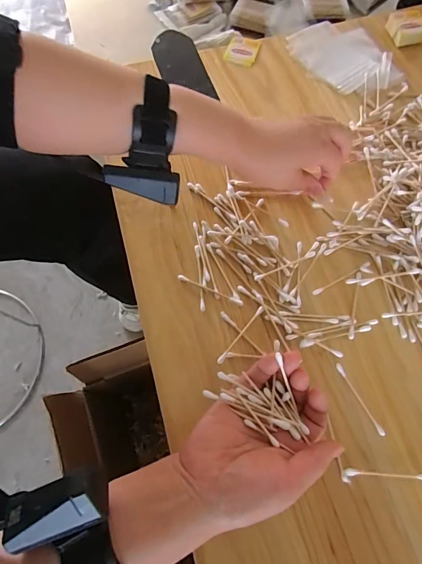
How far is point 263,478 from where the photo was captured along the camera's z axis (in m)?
0.264

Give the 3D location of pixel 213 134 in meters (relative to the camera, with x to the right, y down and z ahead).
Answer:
(0.002, -0.128, 0.317)

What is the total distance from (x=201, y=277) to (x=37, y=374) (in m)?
0.635

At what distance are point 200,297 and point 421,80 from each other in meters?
0.417

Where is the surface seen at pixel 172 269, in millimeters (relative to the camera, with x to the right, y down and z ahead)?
(-40, -13, 381)

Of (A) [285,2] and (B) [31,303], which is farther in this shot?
(B) [31,303]

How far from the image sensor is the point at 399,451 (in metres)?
0.323

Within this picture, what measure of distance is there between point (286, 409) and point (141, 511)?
0.438 ft

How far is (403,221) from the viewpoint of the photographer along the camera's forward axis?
0.391m

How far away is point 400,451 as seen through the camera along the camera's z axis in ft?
1.060

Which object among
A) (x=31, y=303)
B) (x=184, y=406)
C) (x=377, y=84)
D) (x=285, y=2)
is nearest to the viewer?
(x=184, y=406)

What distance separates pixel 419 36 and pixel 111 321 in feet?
2.515

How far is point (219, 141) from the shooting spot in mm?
322

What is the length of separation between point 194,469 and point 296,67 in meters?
0.485

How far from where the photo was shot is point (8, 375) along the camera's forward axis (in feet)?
2.719

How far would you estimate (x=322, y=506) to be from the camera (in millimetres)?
309

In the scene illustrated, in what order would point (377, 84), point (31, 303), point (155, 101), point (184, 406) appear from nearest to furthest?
1. point (155, 101)
2. point (184, 406)
3. point (377, 84)
4. point (31, 303)

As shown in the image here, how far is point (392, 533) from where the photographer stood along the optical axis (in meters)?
0.300

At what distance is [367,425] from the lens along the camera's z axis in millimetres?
331

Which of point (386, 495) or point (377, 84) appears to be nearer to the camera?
point (386, 495)

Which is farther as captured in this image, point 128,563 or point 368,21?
point 368,21

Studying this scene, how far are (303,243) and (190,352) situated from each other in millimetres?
167

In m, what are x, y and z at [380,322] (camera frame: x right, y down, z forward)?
(0.169, 0.040, 0.362)
